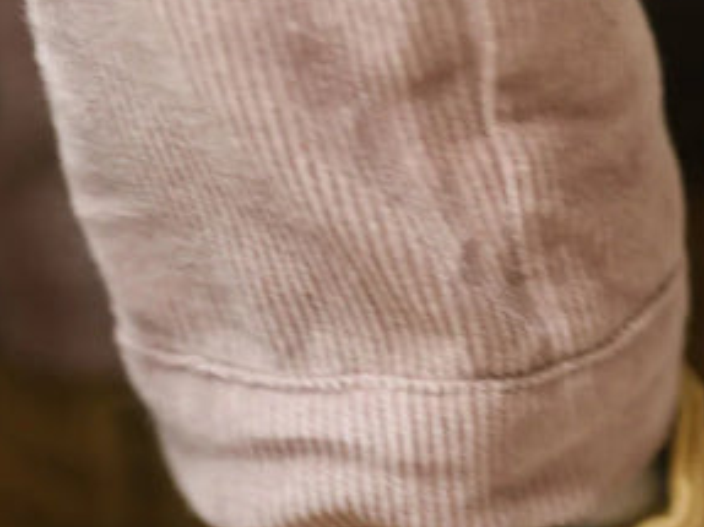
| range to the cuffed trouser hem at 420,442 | 42.0 centimetres |
